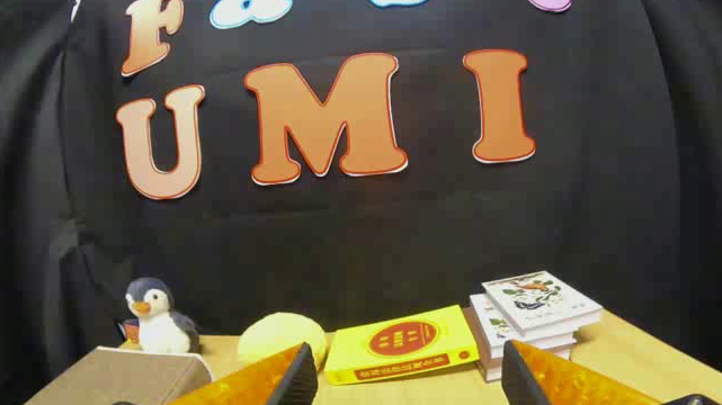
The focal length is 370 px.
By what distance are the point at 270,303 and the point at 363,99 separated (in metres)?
0.617

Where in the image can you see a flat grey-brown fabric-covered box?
(114, 390)

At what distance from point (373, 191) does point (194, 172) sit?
466mm

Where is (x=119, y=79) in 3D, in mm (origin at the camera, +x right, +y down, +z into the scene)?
(-756, -418, 896)

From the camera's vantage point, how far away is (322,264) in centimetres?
87.4

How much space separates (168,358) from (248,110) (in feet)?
2.188

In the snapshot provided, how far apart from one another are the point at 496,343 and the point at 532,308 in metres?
0.108

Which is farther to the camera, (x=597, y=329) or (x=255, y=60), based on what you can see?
(x=255, y=60)

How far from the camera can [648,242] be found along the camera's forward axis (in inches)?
31.42

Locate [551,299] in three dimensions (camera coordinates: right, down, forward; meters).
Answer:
(0.341, 0.208, 0.589)

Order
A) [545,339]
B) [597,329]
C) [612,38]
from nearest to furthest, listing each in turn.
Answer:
[545,339], [597,329], [612,38]

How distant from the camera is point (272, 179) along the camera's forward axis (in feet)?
2.821

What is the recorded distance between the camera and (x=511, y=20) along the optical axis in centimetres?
77.9

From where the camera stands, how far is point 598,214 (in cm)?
82.1

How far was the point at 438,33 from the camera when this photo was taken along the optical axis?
0.797 metres

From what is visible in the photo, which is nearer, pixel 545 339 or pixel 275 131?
pixel 545 339

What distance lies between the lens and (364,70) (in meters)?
0.815

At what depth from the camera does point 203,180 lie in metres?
0.884
